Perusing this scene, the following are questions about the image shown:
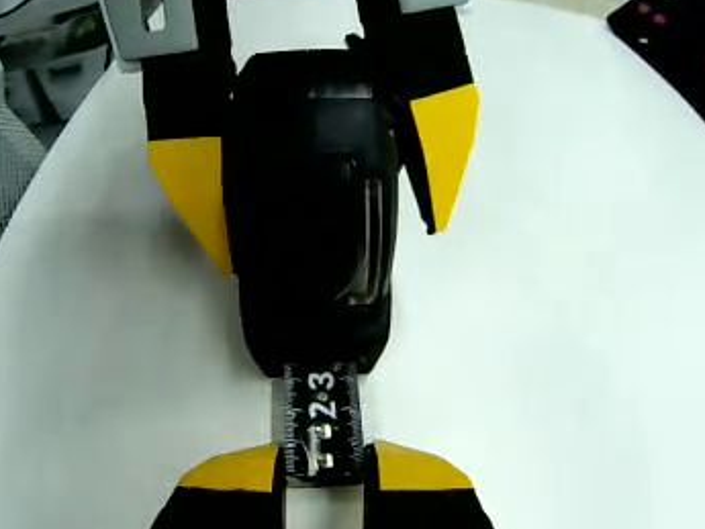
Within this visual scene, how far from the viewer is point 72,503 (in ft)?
0.361

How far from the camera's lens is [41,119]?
3.865ft

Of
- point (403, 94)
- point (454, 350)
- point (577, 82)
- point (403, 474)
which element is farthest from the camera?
point (577, 82)

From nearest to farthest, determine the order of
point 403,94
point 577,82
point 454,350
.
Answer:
point 403,94 < point 454,350 < point 577,82

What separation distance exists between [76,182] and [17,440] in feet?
0.482

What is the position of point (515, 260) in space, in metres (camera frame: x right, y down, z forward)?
(0.072, -0.001, 0.181)

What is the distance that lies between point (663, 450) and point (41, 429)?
239 millimetres

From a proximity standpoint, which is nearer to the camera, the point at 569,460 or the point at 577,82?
the point at 569,460

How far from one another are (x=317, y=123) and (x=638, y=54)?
0.446 metres

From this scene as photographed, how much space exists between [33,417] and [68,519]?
4.4 centimetres

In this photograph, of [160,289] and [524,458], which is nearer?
[524,458]

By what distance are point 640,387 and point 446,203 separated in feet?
0.376

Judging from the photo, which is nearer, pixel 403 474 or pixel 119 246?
pixel 403 474

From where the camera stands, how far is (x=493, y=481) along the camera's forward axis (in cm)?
12.7

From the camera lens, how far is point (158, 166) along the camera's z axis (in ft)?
0.375

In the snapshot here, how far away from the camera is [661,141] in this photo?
24.5 cm

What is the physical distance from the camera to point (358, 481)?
4.56 inches

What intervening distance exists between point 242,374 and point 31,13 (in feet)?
3.897

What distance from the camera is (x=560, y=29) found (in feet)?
1.191

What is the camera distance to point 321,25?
356 millimetres

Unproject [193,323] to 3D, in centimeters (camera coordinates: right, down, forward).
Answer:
(-6.2, 2.4, 16.0)

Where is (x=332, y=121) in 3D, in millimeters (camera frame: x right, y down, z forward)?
(-5, -36, 104)

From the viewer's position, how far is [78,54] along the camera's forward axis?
41.48 inches
